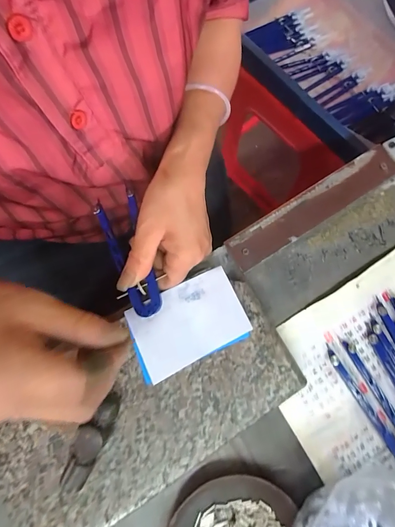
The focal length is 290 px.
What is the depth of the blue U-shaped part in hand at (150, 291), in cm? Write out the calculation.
Edge pixels: (99, 203), (143, 317)
Real size ≈ 11.2 cm
Apparent size = √((143 − 99)² + (317 − 203)²) = 122 px
Distance = focal length × real size / apparent size = 290 × 11.2 / 122 = 26.6 cm
